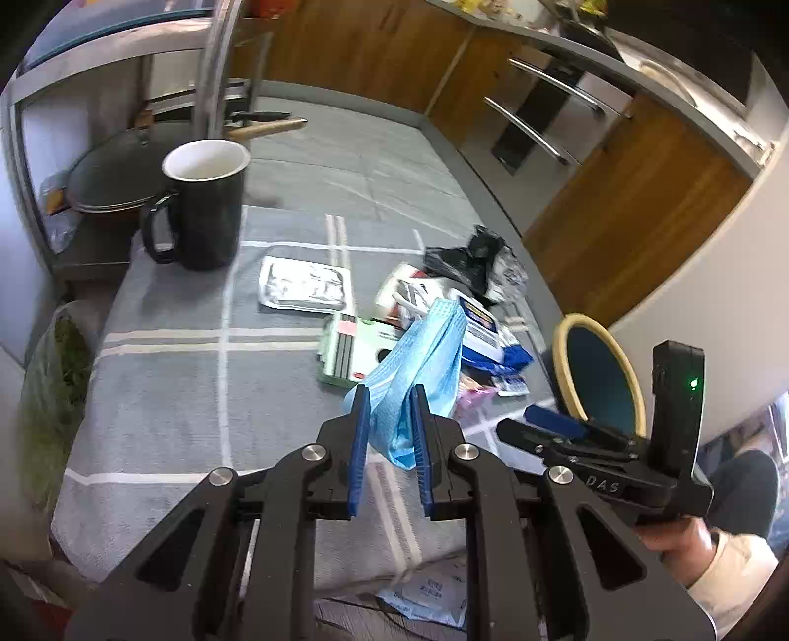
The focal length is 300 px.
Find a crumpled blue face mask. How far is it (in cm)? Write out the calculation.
Pixel: (419, 370)
Edge pixels: (387, 356), (454, 403)
Apparent size = √((454 - 387)² + (403 - 356)²) = 82 px
Physical size ≈ 4.1 cm
Distance = focal length × physical size / apparent size = 300 × 4.1 / 82 = 15.0 cm
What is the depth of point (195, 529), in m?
0.048
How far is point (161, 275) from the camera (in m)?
0.241
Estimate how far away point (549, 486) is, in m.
0.061
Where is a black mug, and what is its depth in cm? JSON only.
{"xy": [205, 202], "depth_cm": 20.7}
